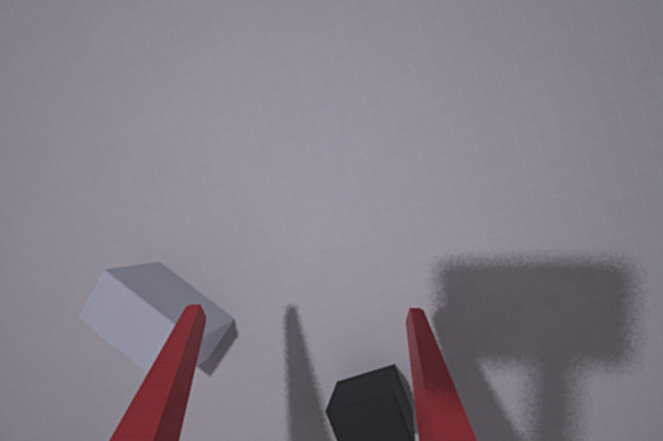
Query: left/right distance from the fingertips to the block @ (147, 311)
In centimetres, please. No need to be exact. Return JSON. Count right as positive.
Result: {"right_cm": -8}
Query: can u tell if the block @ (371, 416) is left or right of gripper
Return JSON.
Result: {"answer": "right"}
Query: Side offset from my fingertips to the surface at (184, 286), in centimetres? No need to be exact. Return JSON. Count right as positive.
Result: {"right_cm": -8}
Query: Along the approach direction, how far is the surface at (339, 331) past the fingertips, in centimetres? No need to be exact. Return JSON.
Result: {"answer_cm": 4}
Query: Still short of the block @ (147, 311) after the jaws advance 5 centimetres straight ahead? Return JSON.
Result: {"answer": false}
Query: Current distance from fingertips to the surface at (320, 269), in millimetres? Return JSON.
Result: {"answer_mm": 82}
